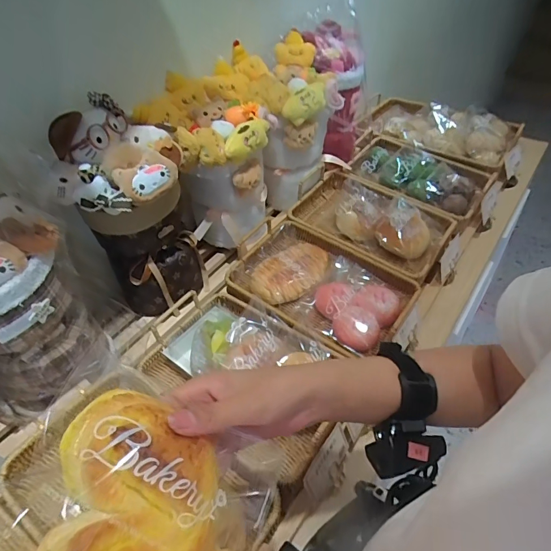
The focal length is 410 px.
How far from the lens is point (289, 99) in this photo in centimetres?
77.0

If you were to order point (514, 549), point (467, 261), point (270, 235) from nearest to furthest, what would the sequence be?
point (514, 549), point (270, 235), point (467, 261)

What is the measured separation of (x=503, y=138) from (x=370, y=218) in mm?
527

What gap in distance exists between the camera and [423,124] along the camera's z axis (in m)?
1.09

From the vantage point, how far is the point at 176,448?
259mm

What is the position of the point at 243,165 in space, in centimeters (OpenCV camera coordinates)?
(-5.7, -19.5, 72.2)

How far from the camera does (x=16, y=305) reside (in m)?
0.46

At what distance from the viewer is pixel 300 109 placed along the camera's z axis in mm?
768

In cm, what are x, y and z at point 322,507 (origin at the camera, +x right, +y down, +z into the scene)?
(6.1, 29.9, 52.7)

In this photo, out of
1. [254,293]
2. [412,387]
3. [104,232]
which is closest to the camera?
[412,387]

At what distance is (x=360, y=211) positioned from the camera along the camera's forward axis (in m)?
0.82

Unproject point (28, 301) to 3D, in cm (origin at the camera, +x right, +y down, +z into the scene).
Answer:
(-29.1, 3.1, 48.0)

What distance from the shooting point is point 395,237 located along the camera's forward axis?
756 mm

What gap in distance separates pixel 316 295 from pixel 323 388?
0.38 metres

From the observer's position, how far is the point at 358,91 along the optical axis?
0.96 meters

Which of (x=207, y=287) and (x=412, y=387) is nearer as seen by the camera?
(x=412, y=387)

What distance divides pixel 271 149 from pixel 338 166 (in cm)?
22.2

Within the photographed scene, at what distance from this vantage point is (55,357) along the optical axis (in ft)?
1.80

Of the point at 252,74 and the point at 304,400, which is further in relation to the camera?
the point at 252,74

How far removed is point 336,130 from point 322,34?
0.731 ft

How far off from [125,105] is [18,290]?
38.4 cm

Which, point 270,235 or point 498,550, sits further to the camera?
point 270,235

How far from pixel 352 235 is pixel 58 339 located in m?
0.54
